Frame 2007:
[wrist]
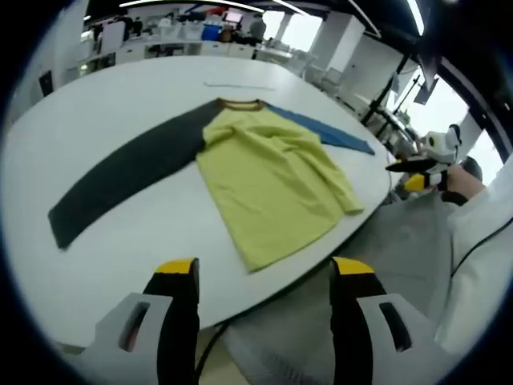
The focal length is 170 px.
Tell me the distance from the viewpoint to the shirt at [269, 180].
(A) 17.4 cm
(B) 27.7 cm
B
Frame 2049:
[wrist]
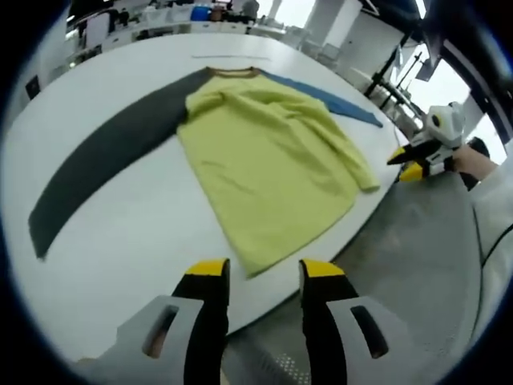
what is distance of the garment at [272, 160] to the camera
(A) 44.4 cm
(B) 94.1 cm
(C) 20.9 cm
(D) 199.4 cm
C
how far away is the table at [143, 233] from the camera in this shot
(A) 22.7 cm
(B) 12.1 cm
B
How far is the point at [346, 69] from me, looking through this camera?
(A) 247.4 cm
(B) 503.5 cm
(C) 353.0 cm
C
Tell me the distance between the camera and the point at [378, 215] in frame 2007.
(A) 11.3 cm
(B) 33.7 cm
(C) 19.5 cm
B
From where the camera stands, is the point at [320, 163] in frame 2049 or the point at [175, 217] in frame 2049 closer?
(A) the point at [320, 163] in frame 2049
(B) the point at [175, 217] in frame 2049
B
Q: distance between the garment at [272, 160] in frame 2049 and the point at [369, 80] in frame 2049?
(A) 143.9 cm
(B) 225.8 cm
B
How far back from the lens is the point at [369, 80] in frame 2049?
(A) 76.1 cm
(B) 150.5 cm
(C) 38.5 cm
B
